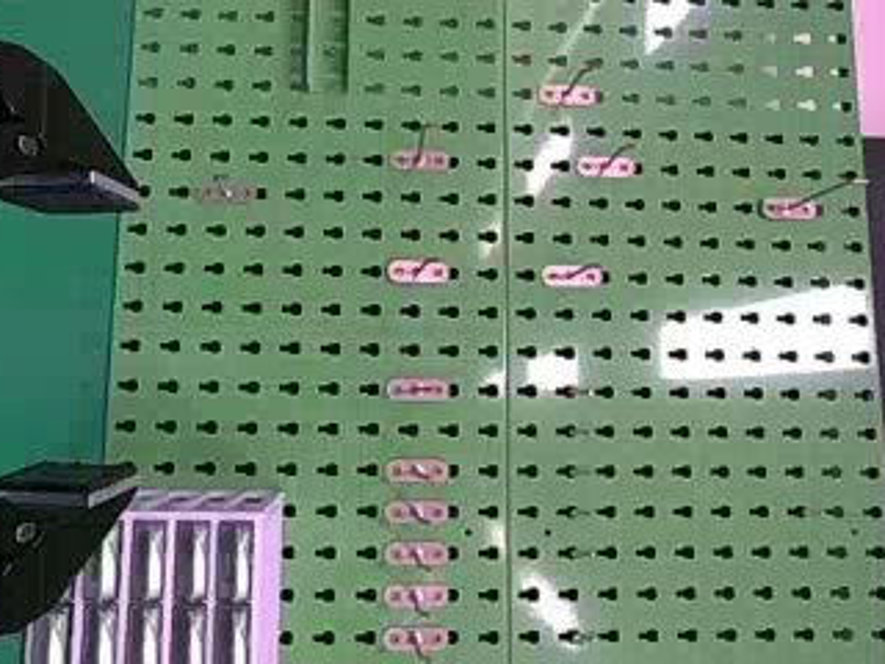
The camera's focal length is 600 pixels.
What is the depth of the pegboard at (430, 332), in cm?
77.7
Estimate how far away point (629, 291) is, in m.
0.78
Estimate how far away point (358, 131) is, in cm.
78.7
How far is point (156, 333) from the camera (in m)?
0.74
